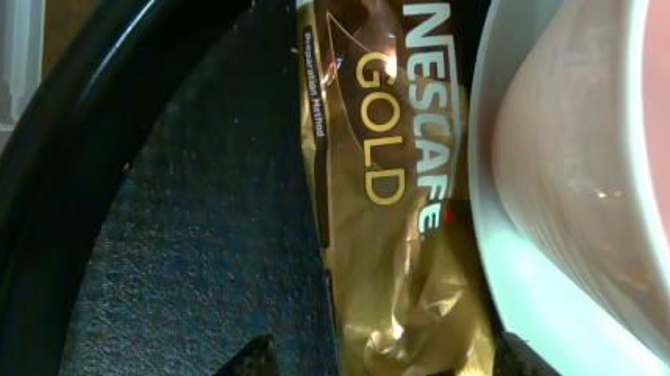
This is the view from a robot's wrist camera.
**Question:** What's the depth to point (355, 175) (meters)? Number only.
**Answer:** 0.108

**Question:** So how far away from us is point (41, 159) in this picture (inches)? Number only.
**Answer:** 4.3

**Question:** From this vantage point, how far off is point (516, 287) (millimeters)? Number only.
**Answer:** 111

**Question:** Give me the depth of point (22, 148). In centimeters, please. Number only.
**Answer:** 10.8

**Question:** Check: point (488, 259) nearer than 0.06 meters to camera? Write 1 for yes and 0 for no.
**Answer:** 0

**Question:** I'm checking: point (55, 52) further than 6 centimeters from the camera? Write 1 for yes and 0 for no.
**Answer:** 1

